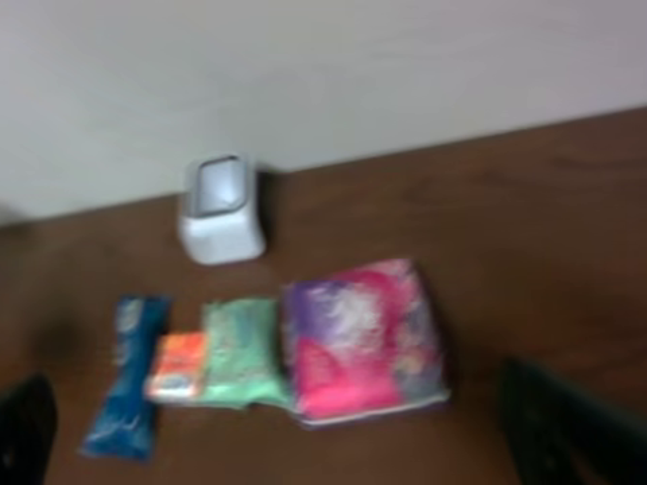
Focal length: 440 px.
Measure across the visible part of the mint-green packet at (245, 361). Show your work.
True size ~ 10.5 cm
Endpoints: (245, 406), (247, 300)
Apparent size = sqrt((247 - 245)**2 + (406 - 300)**2) = 106 px
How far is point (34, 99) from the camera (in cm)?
58.9
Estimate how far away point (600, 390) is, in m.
0.330
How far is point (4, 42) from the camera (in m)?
0.536
